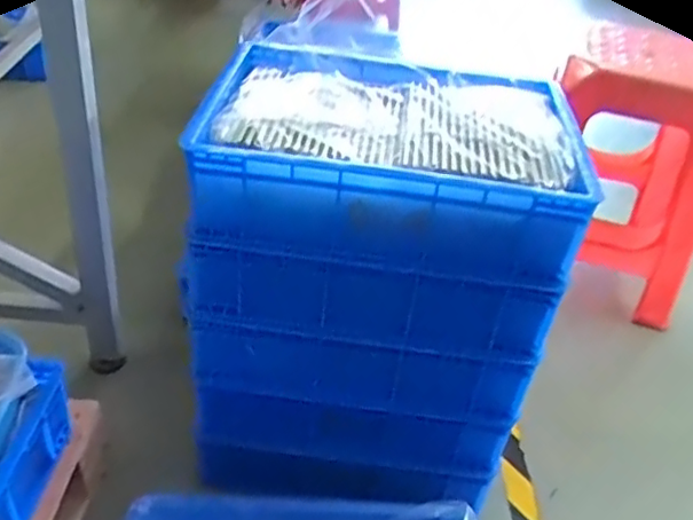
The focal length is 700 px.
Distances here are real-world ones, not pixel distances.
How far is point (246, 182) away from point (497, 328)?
0.320m

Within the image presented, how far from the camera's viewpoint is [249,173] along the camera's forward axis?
693 mm

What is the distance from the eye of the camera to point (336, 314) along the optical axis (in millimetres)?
789

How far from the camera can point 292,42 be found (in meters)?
0.912

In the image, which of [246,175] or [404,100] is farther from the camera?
[404,100]

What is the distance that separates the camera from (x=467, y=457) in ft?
2.978

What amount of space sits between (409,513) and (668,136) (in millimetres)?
1581

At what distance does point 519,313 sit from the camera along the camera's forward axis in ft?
2.510

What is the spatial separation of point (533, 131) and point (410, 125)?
15.0 centimetres

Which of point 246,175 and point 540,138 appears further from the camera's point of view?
point 540,138

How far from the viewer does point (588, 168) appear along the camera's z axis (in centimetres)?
76.7

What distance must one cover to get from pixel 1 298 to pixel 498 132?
0.787 metres

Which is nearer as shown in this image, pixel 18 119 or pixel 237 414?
pixel 237 414

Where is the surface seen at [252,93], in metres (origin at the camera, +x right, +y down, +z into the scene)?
(-0.112, -0.199, 0.834)

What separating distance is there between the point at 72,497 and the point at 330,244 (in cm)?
47.6

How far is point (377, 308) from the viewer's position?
783 mm

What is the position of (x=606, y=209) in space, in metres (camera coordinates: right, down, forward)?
(0.689, -0.135, 1.847)

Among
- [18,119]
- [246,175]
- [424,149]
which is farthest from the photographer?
[18,119]

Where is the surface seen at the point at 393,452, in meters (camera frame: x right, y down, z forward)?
(0.061, 0.252, 0.909)

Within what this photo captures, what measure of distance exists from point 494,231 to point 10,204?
2.299m

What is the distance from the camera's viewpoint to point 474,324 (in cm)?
77.6

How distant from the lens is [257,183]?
69.8cm

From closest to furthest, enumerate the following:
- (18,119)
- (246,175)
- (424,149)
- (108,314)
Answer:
(246,175) → (424,149) → (108,314) → (18,119)
